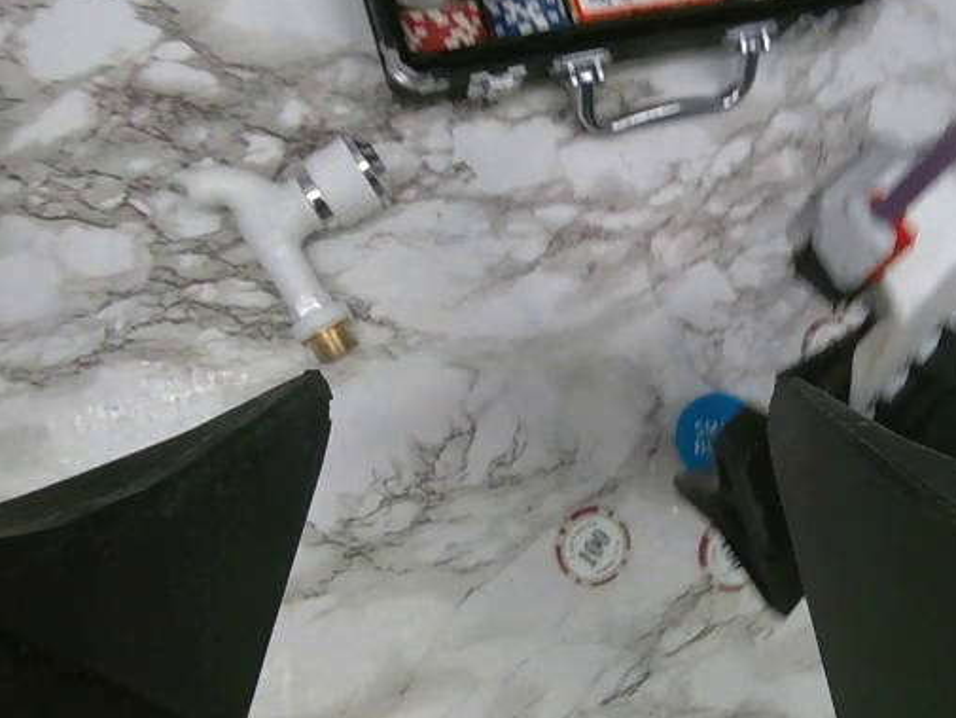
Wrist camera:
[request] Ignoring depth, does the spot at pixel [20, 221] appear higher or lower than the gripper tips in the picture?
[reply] Higher
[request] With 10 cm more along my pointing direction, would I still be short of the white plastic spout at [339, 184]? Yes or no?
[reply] Yes
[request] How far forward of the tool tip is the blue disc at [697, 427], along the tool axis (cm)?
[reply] 12.9
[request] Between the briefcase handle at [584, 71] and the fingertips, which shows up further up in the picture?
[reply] The briefcase handle at [584, 71]
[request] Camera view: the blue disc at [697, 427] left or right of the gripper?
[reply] right
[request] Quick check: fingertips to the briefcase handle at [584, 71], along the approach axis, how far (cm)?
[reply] 25.7
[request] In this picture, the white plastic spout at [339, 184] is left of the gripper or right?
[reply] left
